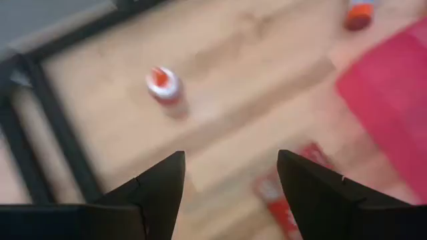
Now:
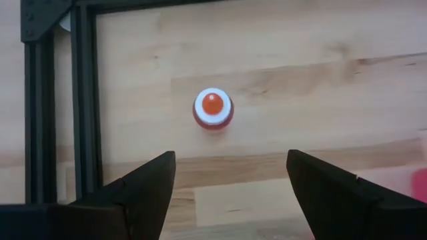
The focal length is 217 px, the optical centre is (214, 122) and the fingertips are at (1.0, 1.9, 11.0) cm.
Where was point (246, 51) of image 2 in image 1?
[178, 46]
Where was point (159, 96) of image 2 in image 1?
[122, 105]
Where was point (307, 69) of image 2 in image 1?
[228, 40]
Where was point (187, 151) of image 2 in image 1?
[162, 137]
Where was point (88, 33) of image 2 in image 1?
[42, 79]
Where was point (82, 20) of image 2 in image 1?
[33, 70]
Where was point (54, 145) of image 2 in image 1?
[47, 182]
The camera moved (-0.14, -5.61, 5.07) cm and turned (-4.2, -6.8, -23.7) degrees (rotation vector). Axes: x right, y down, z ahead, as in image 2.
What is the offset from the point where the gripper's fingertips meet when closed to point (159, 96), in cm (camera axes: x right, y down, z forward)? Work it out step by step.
In image 1: (122, 105)
Lens distortion: small
Corrected for the turn = (122, 105) rotated by (4.2, 6.8, 23.7) degrees = (167, 61)
Disparity in y = 61 - 96 = -35 px
Pixels from centre = 61 - 122 = -61 px
Depth = (focal length × move down - pixels from centre × move ahead) / disparity = (217 × (-5.61) - (-61) × 5.07) / (-35) = (-1217.37 - (-309.27)) / (-35) = -908.1 / (-35) = 25.9 cm
Right of the camera = (x - centre x) × depth / focal length = (159 - 214) × 25.9 / 217 = -6.6 cm
Down from the camera = (y - centre y) × depth / focal length = (96 - 122) × 25.9 / 217 = -3.1 cm
Offset = (right, down, depth) - fingertips = (-6.6, -3.1, 25.9) - (1.0, 1.9, 11.0) = (-7.6, -5.0, 14.9) cm
Between the fingers? no
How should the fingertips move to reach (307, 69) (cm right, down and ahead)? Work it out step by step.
In image 1: (228, 40)
Lens distortion: small
Corrected for the turn = (228, 40) rotated by (4.2, 6.8, 23.7) degrees = (291, 38)
Disparity in y = 38 - 69 = -31 px
Pixels from centre = 38 - 122 = -84 px
Depth = (focal length × move down - pixels from centre × move ahead) / disparity = (217 × (-5.61) - (-84) × 5.07) / (-31) = (-1217.37 - (-425.88)) / (-31) = -791.49 / (-31) = 25.5 cm
Right of the camera = (x - centre x) × depth / focal length = (307 - 214) × 25.5 / 217 = 10.9 cm
Down from the camera = (y - centre y) × depth / focal length = (69 - 122) × 25.5 / 217 = -6.2 cm
Offset = (right, down, depth) - fingertips = (10.9, -6.2, 25.5) - (1.0, 1.9, 11.0) = (9.9, -8.1, 14.5) cm
Between the fingers? no
